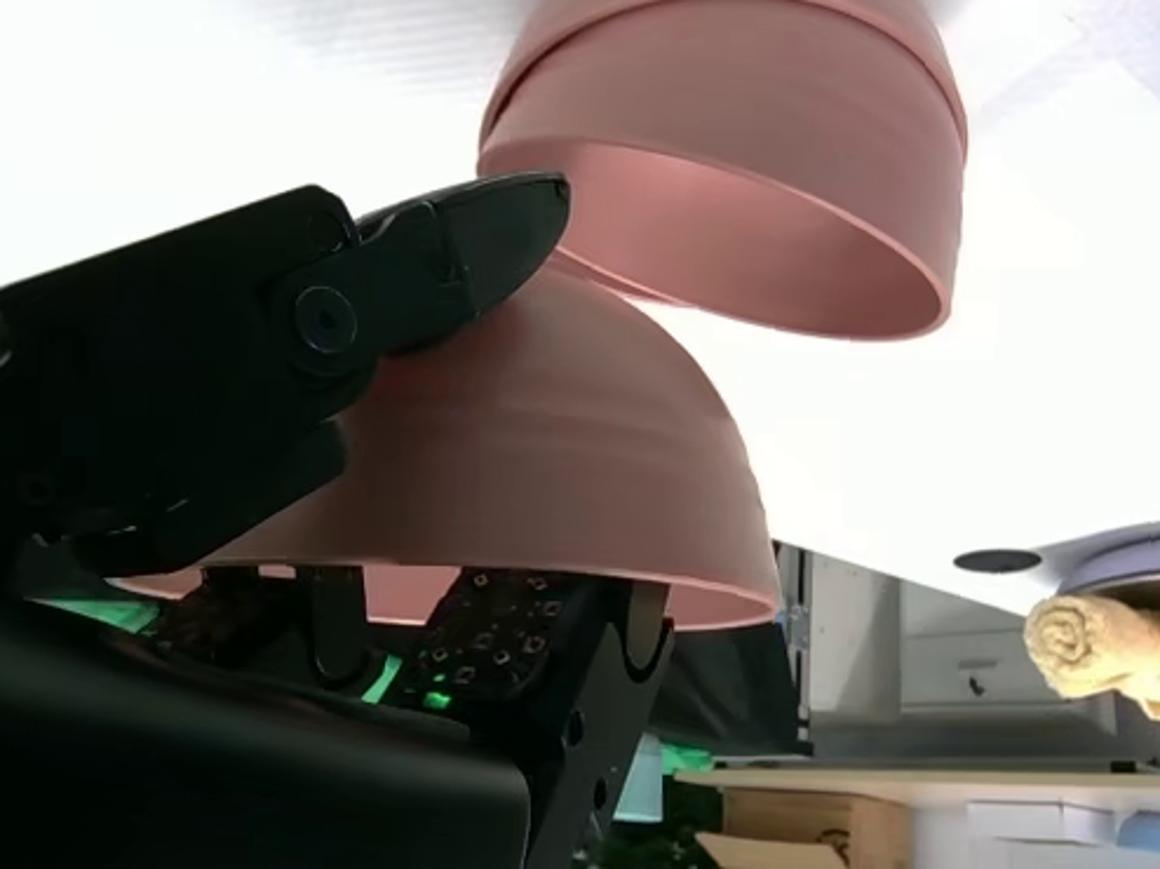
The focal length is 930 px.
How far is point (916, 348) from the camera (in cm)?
39.6
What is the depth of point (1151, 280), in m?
0.33
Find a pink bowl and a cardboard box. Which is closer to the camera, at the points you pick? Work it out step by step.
Pink bowl: pixel (761, 149), depth ≈ 16.5 cm
Cardboard box: pixel (834, 853), depth ≈ 180.5 cm
Depths: 16.5 < 180.5
Answer: pink bowl
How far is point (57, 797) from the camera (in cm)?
6.5
